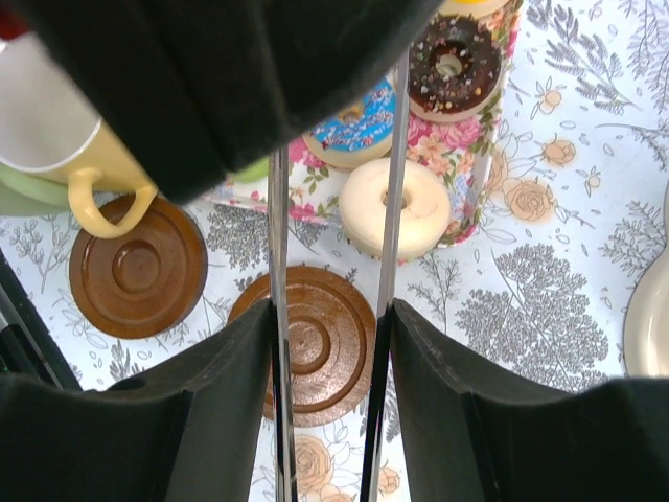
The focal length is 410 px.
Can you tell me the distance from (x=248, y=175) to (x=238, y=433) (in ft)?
0.754

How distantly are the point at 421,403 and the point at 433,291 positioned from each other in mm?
195

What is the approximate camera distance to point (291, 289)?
0.941ft

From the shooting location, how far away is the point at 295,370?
0.929 feet

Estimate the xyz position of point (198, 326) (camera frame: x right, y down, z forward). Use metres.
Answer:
(-0.102, 0.053, 0.306)

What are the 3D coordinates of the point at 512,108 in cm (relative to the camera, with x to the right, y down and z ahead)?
(12.4, -10.3, 28.5)

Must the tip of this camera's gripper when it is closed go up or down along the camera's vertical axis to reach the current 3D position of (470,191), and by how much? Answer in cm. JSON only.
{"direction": "up", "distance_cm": 6.2}

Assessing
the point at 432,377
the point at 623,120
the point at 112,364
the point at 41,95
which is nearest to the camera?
the point at 432,377

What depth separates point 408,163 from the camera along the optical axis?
0.848 feet

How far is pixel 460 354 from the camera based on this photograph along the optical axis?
9.4 cm

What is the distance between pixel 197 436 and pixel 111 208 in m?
0.294

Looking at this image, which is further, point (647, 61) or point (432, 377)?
point (647, 61)

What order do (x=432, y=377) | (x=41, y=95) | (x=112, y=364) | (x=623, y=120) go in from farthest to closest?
(x=112, y=364)
(x=623, y=120)
(x=41, y=95)
(x=432, y=377)

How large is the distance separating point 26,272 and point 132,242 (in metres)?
0.103

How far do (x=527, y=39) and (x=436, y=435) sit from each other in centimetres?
30.2

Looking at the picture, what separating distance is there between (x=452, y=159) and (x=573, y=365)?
15.8cm

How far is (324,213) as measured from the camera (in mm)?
295

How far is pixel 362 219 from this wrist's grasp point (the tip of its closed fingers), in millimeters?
104

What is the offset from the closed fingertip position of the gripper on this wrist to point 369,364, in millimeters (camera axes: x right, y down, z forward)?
(25, 54, 126)

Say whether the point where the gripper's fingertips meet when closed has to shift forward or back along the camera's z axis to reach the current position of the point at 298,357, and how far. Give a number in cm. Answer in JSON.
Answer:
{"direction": "forward", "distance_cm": 13.5}

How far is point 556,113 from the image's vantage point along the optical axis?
280mm

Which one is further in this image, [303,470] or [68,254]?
[68,254]

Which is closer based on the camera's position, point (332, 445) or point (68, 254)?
point (332, 445)

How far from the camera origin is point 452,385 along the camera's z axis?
0.074m

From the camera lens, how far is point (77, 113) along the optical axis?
0.275m

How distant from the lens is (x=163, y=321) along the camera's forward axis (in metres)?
0.300

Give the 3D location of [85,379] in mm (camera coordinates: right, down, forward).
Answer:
(-194, 96, 316)
